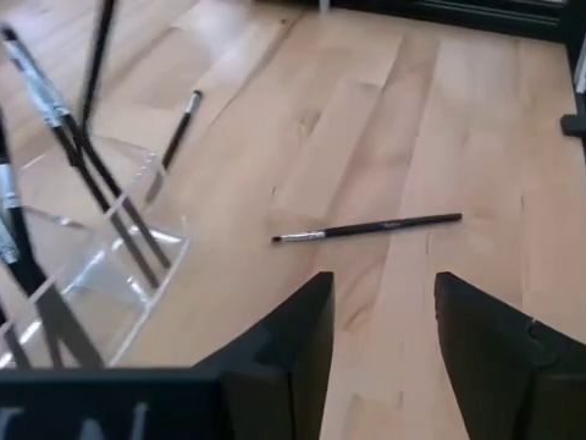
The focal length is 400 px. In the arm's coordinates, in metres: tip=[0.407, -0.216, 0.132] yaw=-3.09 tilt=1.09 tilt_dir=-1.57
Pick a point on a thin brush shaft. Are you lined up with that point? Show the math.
Thin brush shaft: at (82, 141)
Where the gripper would land if lowered straight down: (347, 429)
Offset right in the image ≈ -0.158 m
Offset up in the image ≈ 0.123 m
Image right, in the arm's axes = (cos(yaw), sin(yaw)) = (cos(-3.09), sin(-3.09)) = (-0.999, -0.052)
Image up, in the arm's axes = (-sin(yaw), cos(yaw)) = (0.052, -0.999)
Move = offset right × image right + offset up × image up = -0.158 × (-0.999, -0.052) + 0.123 × (0.052, -0.999) = (0.164, -0.115) m
Goal = tip + move = (0.407, -0.216) + (0.164, -0.115) = (0.571, -0.331) m
Distance to move = √(0.164² + (-0.115)²) = 0.200 m
Lined up (within 0.02 m)? 0.200 ≥ 0.02, so no
